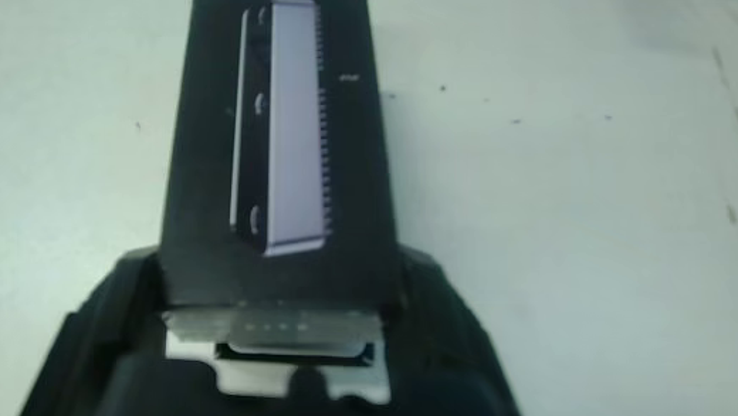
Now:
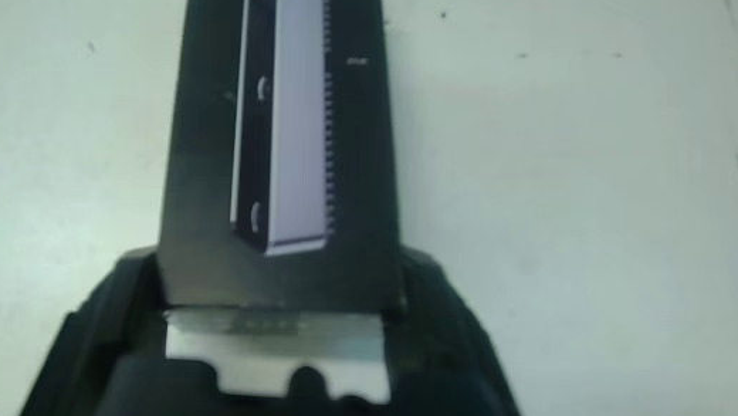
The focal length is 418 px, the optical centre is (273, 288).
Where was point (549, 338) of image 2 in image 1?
[543, 388]
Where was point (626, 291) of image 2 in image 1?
[615, 343]
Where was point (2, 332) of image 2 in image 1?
hidden
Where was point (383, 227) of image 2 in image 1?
moved
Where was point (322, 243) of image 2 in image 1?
moved
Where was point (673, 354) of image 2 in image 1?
[663, 401]
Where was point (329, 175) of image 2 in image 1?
moved
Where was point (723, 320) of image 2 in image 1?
[711, 368]
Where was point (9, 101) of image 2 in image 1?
[69, 188]
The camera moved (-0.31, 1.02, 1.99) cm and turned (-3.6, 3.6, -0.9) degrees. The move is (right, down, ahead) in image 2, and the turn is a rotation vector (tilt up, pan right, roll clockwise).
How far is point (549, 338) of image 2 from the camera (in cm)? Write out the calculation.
Match in image 1: (543, 388)
Lens distortion: small
Without the rotation = (543, 388) rotated by (3.6, -3.6, 0.9) degrees = (503, 361)
Parallax in x = 503 - 549 = -46 px
Pixels from centre = 503 - 273 = 230 px
Depth = (focal length × move right - pixels from centre × move ahead) / parallax = (418 × (-0.31) - 230 × 1.99) / (-46) = (-129.58 - 457.7) / (-46) = -587.28 / (-46) = 12.8 cm
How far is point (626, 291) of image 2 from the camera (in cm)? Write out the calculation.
Match in image 1: (615, 343)
Lens distortion: small
Without the rotation = (615, 343) rotated by (3.6, -3.6, 0.9) degrees = (571, 319)
Parallax in x = 571 - 626 = -55 px
Pixels from centre = 571 - 273 = 298 px
Depth = (focal length × move right - pixels from centre × move ahead) / parallax = (418 × (-0.31) - 298 × 1.99) / (-55) = (-129.58 - 593.02) / (-55) = -722.6 / (-55) = 13.1 cm
